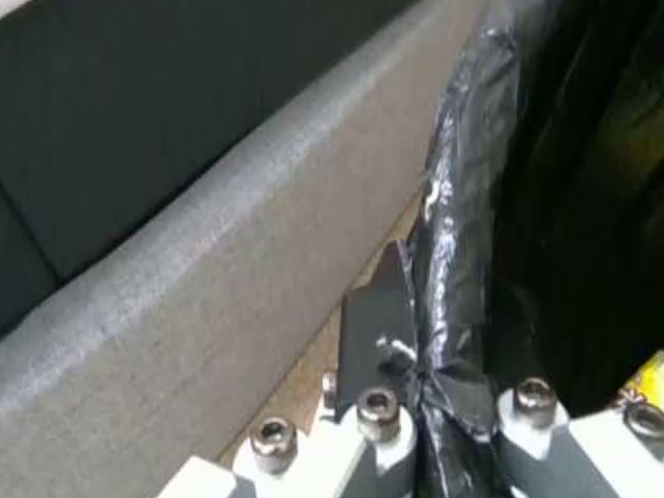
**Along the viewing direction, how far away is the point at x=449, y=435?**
9.8 centimetres

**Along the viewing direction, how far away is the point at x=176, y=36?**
30.9 centimetres

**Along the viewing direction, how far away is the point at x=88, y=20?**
27.1 centimetres

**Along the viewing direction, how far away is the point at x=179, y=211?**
35.0 centimetres

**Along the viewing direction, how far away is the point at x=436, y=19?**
47.6 centimetres

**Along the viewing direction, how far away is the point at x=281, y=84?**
38.2 centimetres

